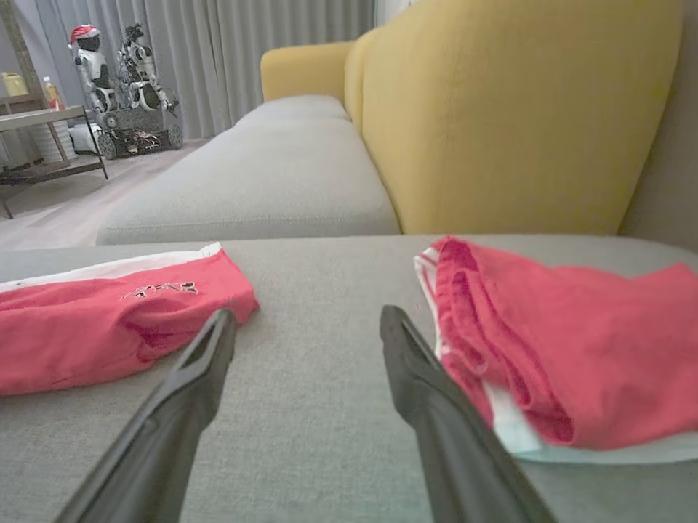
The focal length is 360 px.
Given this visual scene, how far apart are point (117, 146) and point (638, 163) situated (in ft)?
11.174

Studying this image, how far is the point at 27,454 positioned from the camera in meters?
0.165

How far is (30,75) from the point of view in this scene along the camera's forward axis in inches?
102.66

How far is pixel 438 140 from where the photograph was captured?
53.2cm

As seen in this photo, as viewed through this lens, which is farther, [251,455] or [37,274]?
[37,274]

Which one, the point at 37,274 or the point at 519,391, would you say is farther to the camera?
the point at 37,274

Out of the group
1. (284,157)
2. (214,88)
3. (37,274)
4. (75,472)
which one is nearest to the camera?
(75,472)

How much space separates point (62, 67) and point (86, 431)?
14.065 ft

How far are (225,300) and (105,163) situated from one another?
3237mm

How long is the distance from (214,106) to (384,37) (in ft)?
9.966

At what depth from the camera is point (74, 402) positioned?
0.639 feet

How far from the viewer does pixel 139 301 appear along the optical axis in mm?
207

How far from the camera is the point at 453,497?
0.060 metres

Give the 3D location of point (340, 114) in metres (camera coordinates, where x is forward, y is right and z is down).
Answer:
(1.761, -0.044, -0.695)

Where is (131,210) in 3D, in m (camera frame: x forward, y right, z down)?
(0.625, -0.399, -0.096)

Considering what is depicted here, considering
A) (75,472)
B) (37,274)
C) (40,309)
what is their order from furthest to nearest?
(37,274), (40,309), (75,472)

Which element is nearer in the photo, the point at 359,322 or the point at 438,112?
the point at 359,322

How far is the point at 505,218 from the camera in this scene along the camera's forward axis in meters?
0.559

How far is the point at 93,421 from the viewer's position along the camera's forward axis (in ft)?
0.605

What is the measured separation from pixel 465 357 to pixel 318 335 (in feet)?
0.321

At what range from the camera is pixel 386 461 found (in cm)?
17.3

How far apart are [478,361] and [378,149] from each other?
0.819 metres

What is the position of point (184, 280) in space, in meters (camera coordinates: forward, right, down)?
(0.290, -0.140, 0.016)
